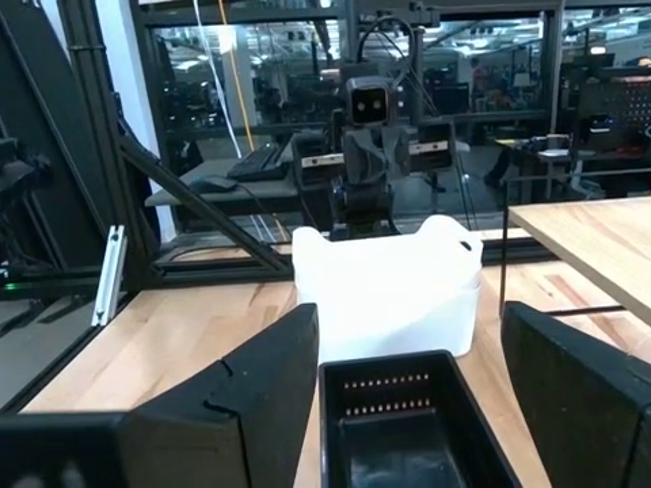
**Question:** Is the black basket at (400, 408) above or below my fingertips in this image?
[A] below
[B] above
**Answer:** A

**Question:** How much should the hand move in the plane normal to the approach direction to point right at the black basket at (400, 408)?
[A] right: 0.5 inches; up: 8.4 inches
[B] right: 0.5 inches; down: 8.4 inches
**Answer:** B

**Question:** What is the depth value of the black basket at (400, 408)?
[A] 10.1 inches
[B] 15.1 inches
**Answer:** B

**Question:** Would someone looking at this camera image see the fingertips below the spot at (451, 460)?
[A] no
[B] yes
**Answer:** A

